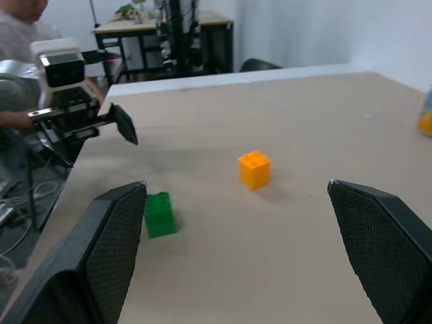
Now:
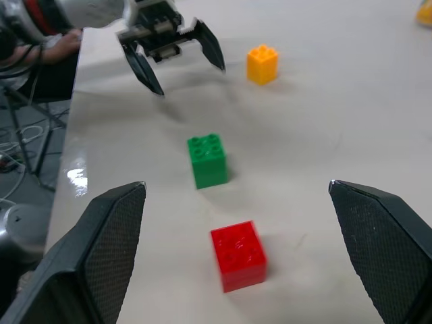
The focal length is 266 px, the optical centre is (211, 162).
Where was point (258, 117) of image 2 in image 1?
[243, 228]
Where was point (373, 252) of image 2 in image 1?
on the gripper
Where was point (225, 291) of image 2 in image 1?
out of view
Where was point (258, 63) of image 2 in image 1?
[250, 168]
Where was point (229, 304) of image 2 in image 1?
out of view
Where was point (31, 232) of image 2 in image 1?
out of view
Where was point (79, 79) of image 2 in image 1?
[81, 163]
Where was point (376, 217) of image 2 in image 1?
on the gripper
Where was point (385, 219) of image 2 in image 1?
on the gripper
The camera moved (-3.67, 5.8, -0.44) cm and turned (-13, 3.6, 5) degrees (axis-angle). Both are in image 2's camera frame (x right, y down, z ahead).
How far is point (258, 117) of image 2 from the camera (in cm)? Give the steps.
Same point in image 1: (243, 228)
Lens distortion: small
Without the rotation = (243, 228) rotated by (13, -3.6, -5) degrees = (228, 164)
Parallax in y = 164 − 117 = 47 px
Pixels from centre = 164 − 162 = 2 px
Depth = (focal length × move down − pixels from centre × move ahead) ÷ parallax = (266 × 5.8 − 2 × (-0.44)) ÷ 47 = (1542.8 − (-0.88)) ÷ 47 = 1543.68 ÷ 47 = 32.8 cm
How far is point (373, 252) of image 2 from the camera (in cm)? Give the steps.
Same point in image 1: it moves with the camera, so can't triangulate
Depth ≈ 7.5 cm
